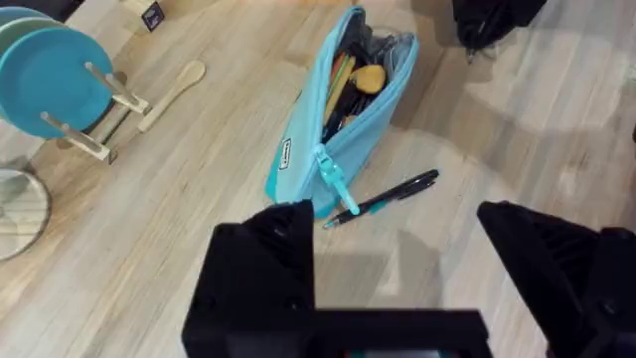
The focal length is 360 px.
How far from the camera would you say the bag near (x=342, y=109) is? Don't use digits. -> forty centimetres
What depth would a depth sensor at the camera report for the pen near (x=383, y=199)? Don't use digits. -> forty centimetres
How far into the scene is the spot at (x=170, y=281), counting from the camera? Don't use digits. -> thirty-eight centimetres
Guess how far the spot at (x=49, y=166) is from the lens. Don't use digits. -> forty-one centimetres
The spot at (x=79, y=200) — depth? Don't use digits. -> forty centimetres
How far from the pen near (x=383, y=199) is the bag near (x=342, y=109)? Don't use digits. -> eleven centimetres
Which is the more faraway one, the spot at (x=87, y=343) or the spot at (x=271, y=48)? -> the spot at (x=271, y=48)
